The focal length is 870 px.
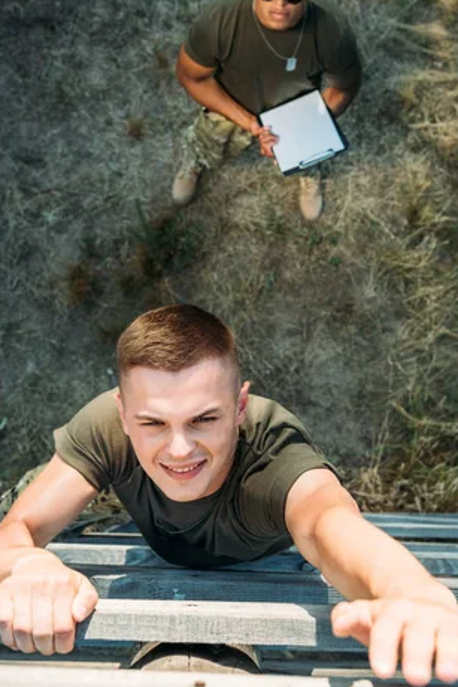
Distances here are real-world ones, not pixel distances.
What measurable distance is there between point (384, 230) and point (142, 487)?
2.68 metres

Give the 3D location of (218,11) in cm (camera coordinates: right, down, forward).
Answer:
(-5, -148, 383)

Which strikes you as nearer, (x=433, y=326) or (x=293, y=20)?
(x=293, y=20)

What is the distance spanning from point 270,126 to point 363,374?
1442mm

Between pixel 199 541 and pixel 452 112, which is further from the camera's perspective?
pixel 452 112

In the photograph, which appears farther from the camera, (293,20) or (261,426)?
(293,20)

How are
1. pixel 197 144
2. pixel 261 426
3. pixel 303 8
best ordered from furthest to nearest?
pixel 197 144 → pixel 303 8 → pixel 261 426

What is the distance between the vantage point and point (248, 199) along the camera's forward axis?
489 cm

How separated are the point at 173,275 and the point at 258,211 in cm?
60

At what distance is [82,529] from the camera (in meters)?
3.66

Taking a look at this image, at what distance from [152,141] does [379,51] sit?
140 cm

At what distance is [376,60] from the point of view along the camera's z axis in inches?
194

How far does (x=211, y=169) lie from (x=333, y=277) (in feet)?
3.00

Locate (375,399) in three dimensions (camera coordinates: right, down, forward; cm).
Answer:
(80, 30, 477)

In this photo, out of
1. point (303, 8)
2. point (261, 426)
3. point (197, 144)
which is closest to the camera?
point (261, 426)

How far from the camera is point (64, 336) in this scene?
4.81 metres

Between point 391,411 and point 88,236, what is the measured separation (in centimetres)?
193

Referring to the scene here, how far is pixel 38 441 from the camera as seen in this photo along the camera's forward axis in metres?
4.72

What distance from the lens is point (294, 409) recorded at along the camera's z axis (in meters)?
4.78

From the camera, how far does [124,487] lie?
269cm

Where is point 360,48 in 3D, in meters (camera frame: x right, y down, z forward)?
(0.75, -1.69, 4.93)

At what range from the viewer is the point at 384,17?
4940mm

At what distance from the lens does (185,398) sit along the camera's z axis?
2.22 m
